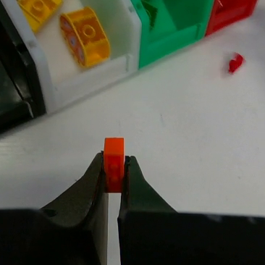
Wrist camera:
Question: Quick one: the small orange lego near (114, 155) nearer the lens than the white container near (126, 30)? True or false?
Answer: True

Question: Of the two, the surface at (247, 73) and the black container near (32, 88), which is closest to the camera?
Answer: The black container near (32, 88)

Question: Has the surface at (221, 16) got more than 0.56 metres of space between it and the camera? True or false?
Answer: False

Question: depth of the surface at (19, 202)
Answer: 0.298 metres

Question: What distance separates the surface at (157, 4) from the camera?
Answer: 0.400 metres

